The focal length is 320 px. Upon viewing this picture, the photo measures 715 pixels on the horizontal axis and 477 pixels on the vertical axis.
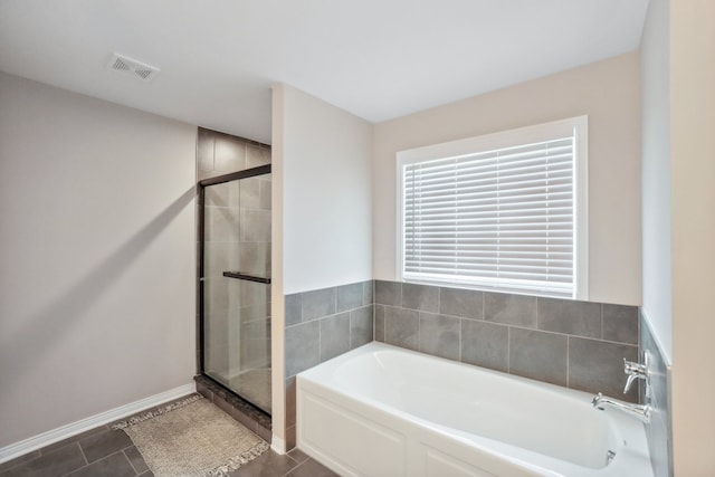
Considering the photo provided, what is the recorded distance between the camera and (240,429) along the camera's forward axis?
92.4 inches

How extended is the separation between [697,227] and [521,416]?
1560 mm

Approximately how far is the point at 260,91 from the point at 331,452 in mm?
2428

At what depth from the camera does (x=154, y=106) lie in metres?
2.51

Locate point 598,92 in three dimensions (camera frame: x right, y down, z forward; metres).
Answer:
(1.41, -0.86, 1.87)

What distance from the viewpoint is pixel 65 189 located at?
2215 mm

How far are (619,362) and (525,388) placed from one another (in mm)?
528

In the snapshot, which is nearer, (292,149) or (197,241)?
(292,149)

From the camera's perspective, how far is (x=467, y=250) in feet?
7.84

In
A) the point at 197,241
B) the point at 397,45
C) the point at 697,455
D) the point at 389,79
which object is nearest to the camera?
the point at 697,455

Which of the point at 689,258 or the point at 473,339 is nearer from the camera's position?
the point at 689,258

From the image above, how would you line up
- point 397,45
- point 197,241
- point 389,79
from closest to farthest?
point 397,45 < point 389,79 < point 197,241

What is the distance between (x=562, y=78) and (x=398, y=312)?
2.01 m

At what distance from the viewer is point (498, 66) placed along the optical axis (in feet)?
6.33

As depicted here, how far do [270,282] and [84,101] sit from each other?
6.19 ft

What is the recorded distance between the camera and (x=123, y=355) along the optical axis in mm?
2492

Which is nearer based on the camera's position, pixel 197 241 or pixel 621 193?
pixel 621 193

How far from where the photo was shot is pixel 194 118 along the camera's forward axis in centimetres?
277

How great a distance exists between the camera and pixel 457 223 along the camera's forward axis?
8.02 ft

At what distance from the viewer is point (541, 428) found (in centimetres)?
190

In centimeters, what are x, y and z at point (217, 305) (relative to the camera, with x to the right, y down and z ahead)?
(-126, 60, 287)

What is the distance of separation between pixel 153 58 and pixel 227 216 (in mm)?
1251

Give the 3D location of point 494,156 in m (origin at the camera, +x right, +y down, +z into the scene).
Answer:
(0.97, -0.58, 2.25)
